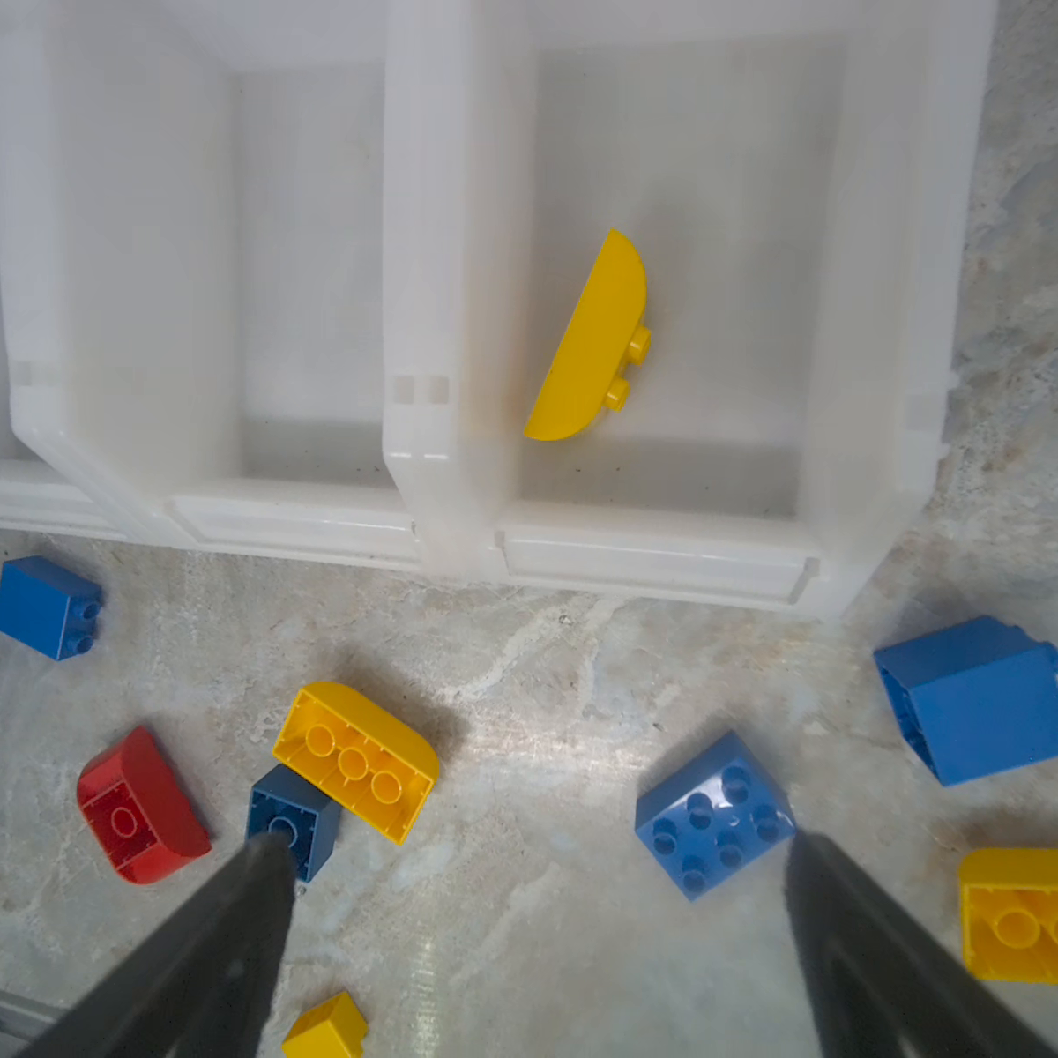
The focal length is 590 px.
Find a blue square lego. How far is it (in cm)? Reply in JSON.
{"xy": [716, 813], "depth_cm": 21.2}
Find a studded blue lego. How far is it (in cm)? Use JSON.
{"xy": [986, 718], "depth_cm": 17.8}
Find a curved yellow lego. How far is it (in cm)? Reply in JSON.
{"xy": [604, 343], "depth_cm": 18.2}
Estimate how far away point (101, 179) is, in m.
0.179
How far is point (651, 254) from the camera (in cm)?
20.7
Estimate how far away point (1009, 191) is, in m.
0.186
